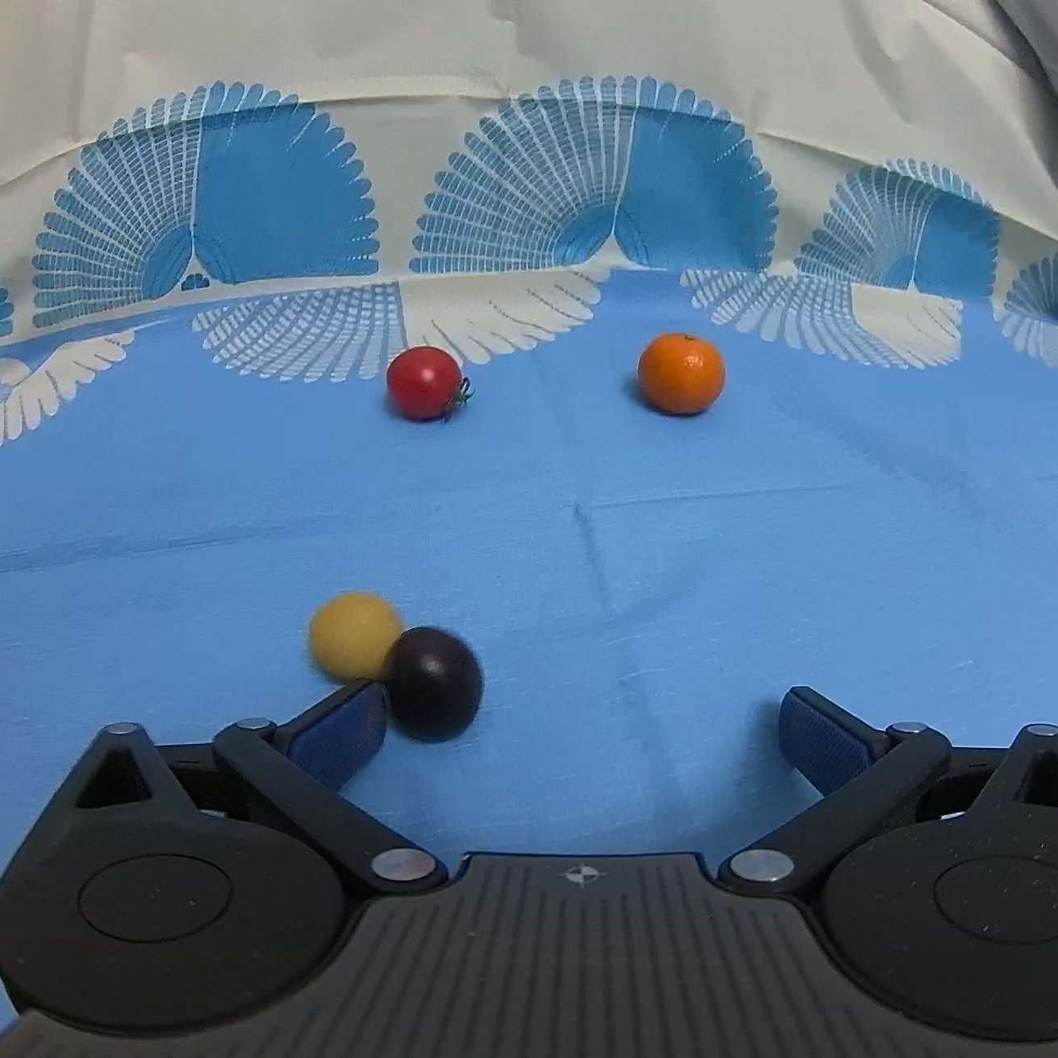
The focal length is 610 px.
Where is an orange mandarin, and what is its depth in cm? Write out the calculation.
Pixel: (682, 373)
Edges: (637, 365), (724, 384)
Size in pixels = √((724 - 637)² + (384 - 365)²) = 89 px
Physical size ≈ 3.9 cm
Distance = focal length · physical size / size in pixels = 610 · 3.9 / 89 = 26.7 cm
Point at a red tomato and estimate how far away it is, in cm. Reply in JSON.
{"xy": [424, 383], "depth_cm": 23.6}
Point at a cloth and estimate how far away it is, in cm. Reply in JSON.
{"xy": [672, 554], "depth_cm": 19.5}
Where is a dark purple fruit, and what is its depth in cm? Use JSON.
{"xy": [434, 682], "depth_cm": 13.7}
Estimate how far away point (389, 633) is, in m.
0.150
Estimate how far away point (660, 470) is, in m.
0.229
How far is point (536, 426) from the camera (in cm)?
24.6
